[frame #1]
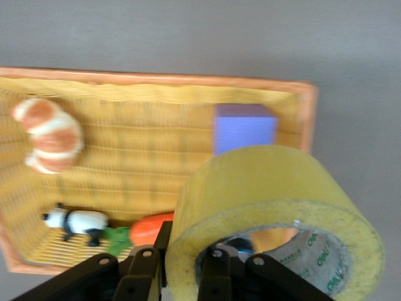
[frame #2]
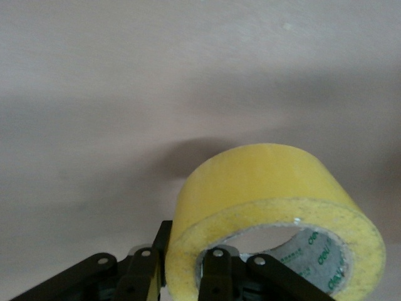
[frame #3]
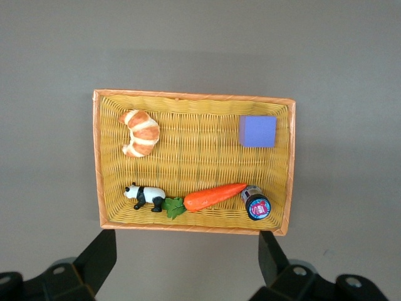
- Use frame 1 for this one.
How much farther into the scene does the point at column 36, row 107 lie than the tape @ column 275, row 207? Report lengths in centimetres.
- Approx. 17.4 cm
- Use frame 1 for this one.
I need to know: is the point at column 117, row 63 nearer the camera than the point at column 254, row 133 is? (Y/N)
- N
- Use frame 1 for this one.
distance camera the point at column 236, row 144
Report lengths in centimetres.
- Approx. 26.2 cm
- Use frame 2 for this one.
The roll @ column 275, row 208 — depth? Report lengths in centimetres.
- Approx. 10.7 cm
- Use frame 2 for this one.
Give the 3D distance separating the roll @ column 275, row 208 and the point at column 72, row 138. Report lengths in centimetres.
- Approx. 15.2 cm
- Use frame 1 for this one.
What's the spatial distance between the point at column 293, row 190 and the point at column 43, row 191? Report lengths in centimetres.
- Approx. 38.0 cm
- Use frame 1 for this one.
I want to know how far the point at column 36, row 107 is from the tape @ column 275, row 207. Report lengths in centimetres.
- Approx. 29.4 cm
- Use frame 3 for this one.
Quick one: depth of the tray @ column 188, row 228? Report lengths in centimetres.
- Approx. 50.1 cm
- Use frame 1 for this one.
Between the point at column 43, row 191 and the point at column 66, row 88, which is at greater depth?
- The point at column 43, row 191
